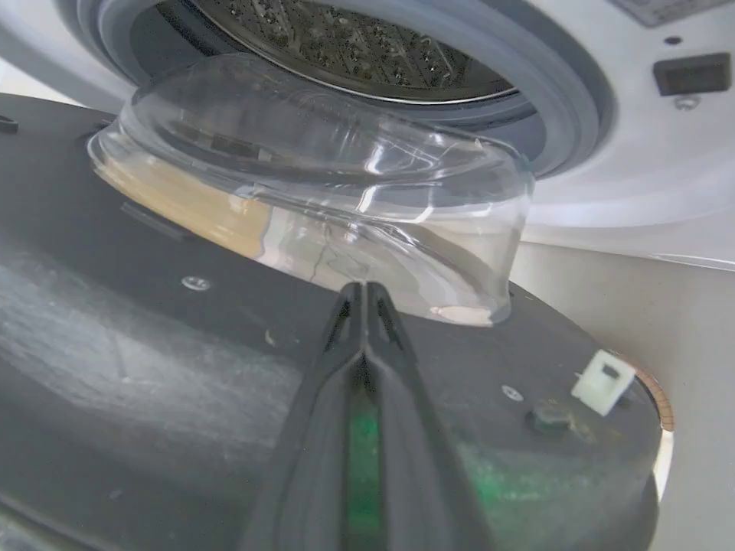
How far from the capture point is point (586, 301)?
1.897 feet

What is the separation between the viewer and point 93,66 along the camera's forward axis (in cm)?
26.7

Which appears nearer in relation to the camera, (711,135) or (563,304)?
(711,135)

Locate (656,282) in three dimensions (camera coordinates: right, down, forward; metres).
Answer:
(0.396, 0.009, 0.515)

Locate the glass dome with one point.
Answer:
[328, 192]

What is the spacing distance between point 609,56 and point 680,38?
24 millimetres

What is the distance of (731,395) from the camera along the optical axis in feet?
1.47

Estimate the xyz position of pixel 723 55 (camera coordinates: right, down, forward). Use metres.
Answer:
(0.117, -0.073, 0.119)

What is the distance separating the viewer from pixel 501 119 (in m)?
0.32

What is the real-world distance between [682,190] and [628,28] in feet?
0.56

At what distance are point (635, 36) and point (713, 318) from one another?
19.93 inches

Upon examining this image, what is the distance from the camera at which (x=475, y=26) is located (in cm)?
13.9

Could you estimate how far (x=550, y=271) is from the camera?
617mm

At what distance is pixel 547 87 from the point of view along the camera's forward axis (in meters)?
0.17

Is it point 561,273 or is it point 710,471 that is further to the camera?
point 561,273

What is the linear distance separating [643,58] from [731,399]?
1.699 ft

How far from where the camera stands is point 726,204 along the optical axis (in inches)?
8.73

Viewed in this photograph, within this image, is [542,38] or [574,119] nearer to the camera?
[542,38]
